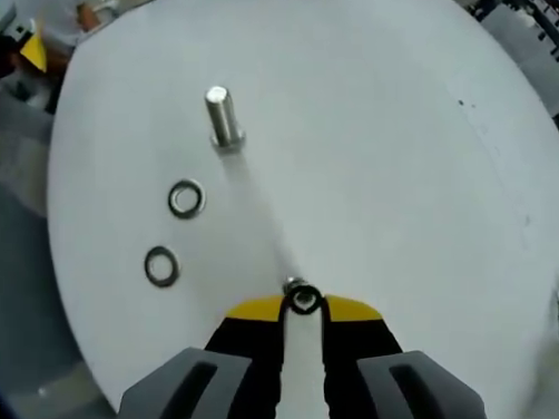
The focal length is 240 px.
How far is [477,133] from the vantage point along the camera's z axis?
0.237m

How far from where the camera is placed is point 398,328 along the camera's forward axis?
175mm

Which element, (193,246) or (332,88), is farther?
(332,88)

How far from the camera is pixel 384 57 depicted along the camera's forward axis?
0.842 ft

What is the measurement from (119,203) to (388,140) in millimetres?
276

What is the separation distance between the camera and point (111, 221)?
0.186 metres

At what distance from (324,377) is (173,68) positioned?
1.181 ft

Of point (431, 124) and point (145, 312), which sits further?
point (431, 124)

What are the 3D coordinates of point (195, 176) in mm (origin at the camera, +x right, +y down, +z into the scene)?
(-75, -28, 200)

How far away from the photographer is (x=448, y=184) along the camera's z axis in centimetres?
21.3

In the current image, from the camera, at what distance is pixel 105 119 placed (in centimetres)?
21.3

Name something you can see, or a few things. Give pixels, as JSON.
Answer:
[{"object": "small washer", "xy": [303, 299]}]

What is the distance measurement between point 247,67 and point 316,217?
0.612ft

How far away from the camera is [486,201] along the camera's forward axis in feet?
0.693

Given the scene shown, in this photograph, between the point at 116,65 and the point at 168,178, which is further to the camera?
the point at 116,65

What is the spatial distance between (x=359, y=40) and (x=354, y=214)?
258mm

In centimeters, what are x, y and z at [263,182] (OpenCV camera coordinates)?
(-1.4, -2.3, 20.2)

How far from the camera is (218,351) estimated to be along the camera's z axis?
0.065 meters
